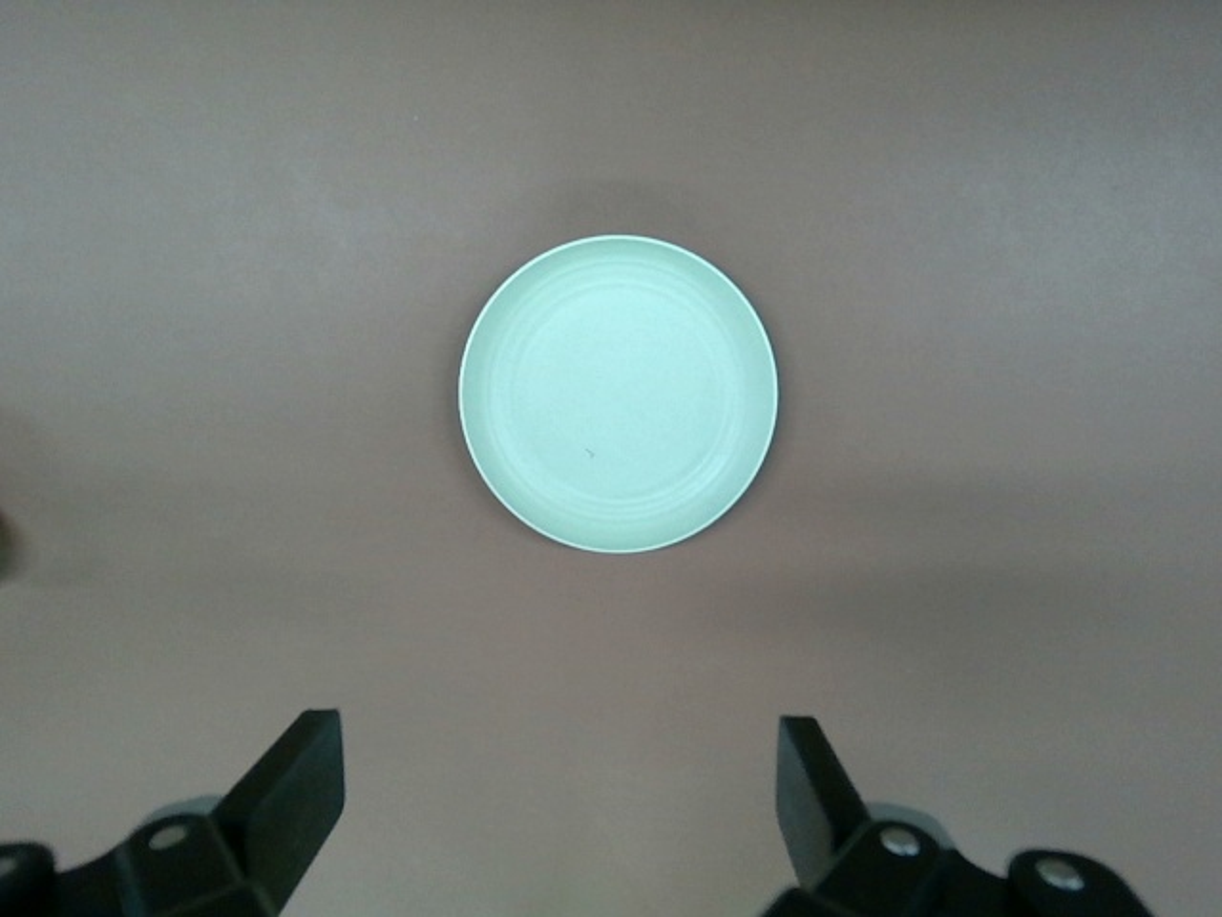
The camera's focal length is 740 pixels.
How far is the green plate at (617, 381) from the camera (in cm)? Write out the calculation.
Real size ≈ 22.7 cm
Edges: (461, 394), (776, 394)
Apparent size = 776 - 461 = 315 px
Depth = focal length * real size / apparent size = 740 * 22.7 / 315 = 53.3 cm
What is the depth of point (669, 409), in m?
0.545
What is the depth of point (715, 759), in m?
0.591
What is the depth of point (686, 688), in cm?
58.2
